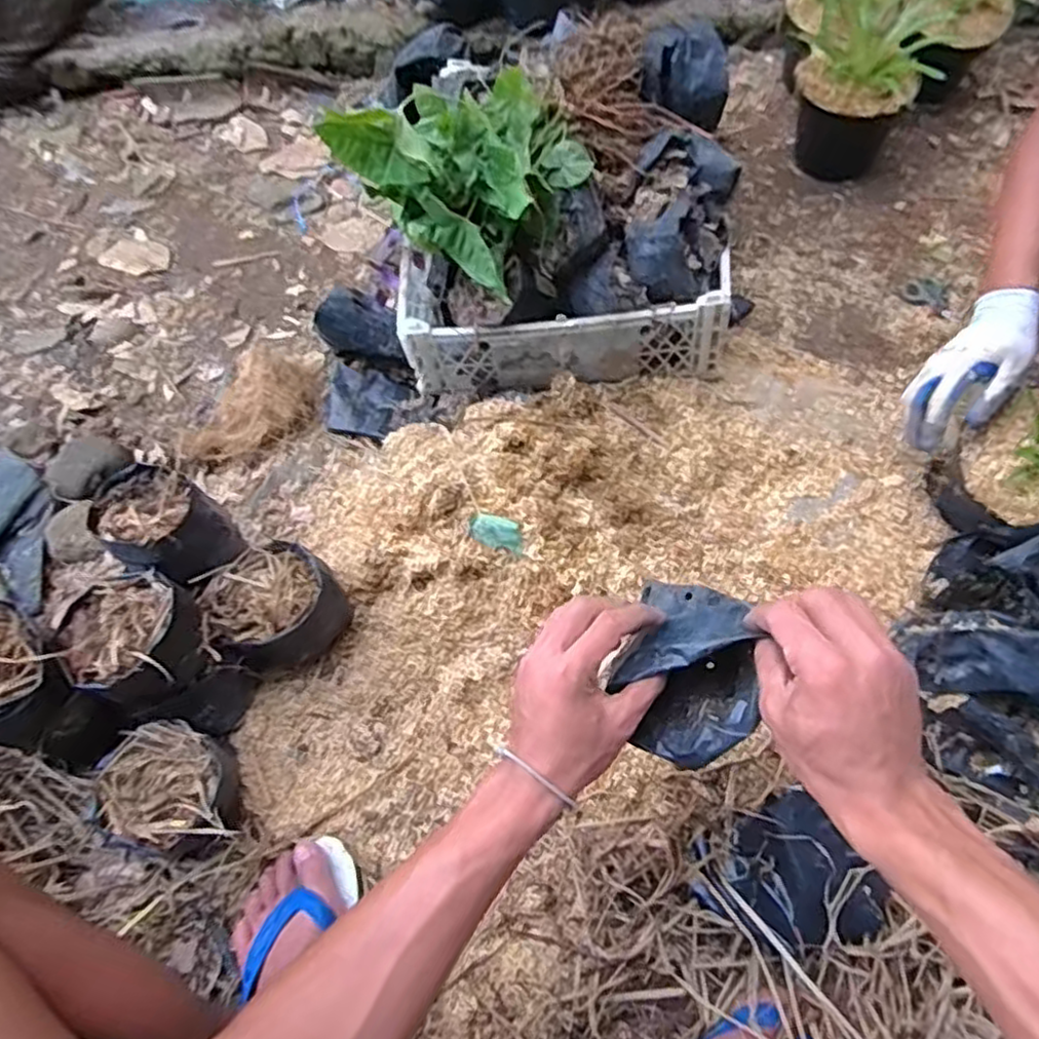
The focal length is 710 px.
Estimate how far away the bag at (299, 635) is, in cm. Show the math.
Edge pixels: (317, 556), (260, 675)
Physical size ≈ 14.0 cm
Size in the image = √((317 - 260)² + (675 - 556)²) = 132 px
Depth = focal length × physical size / size in the image = 710 × 14.0 / 132 = 75.3 cm
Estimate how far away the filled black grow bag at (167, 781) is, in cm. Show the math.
Edge pixels: (92, 789), (240, 789)
Physical size ≈ 14.1 cm
Size in the image = 240 - 92 = 148 px
Depth = focal length × physical size / size in the image = 710 × 14.1 / 148 = 67.6 cm
